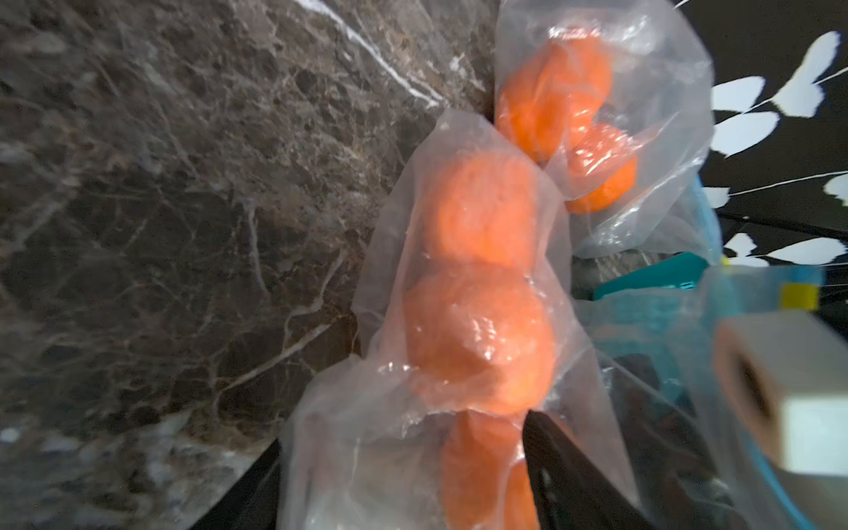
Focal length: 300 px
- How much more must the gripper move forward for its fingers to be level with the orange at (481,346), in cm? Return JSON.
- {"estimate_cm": 2.4}
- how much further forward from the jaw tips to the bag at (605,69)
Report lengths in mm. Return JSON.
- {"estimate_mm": 191}
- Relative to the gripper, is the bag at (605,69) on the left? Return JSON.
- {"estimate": false}
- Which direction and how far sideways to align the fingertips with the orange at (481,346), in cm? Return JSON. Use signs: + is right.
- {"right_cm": 2.5}
